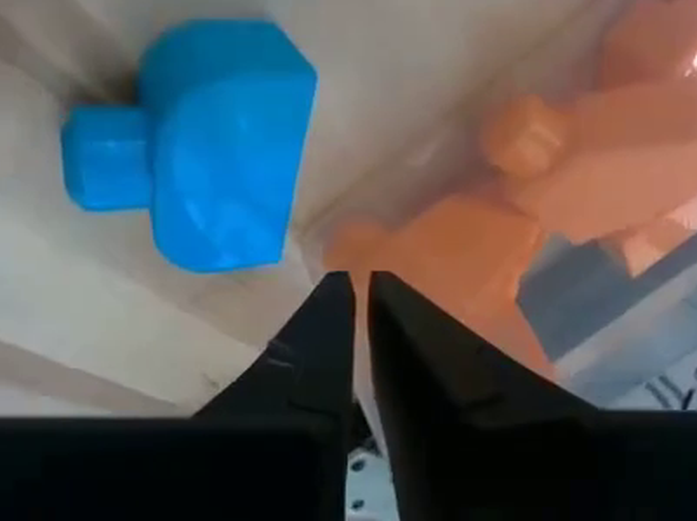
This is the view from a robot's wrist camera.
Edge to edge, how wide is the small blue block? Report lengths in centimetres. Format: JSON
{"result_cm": 6.2}
